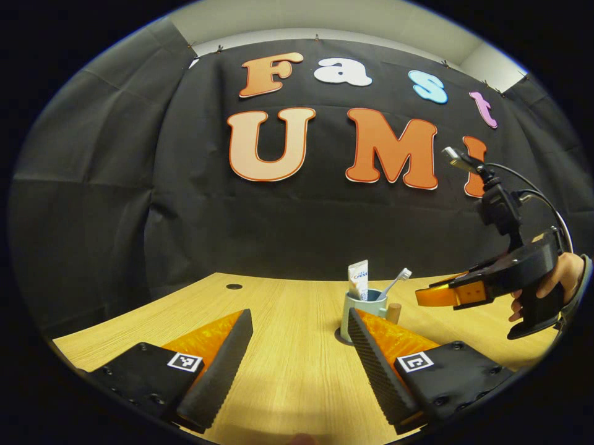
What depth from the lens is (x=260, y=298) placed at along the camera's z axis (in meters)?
0.531

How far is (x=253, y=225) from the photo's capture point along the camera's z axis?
66.6 centimetres

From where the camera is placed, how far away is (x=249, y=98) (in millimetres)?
616

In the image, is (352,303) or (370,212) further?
(370,212)

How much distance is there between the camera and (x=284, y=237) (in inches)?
26.31

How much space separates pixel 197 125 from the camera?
1.974 feet

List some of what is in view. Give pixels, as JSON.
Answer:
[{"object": "toothbrush", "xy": [396, 282]}]

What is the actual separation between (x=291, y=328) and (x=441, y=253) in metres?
0.680

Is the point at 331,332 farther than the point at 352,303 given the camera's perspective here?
Yes

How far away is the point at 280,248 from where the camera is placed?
2.214 feet

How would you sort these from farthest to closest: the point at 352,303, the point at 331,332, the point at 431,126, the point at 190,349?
the point at 431,126, the point at 331,332, the point at 352,303, the point at 190,349

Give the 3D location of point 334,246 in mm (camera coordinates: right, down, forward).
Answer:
(129, 92, 666)

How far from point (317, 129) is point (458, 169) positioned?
60.3cm

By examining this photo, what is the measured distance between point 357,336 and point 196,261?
705mm

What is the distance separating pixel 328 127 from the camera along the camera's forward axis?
1.996 ft

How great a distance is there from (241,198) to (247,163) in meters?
0.138

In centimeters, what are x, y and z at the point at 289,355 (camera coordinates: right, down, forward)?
(-1.3, 26.2, 27.2)

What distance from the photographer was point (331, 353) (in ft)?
0.906
